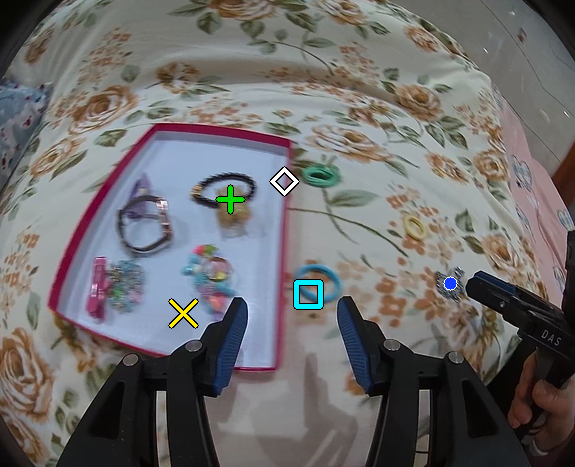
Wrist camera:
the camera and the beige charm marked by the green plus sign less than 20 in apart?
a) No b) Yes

b

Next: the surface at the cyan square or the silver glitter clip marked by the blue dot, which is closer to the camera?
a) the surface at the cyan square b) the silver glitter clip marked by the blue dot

a

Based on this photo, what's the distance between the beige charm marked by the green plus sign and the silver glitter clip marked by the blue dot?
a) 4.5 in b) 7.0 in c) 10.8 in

c

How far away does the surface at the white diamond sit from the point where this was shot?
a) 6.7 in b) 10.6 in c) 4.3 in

b

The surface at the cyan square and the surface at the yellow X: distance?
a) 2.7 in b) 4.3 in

b

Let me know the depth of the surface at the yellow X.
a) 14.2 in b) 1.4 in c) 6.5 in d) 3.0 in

c

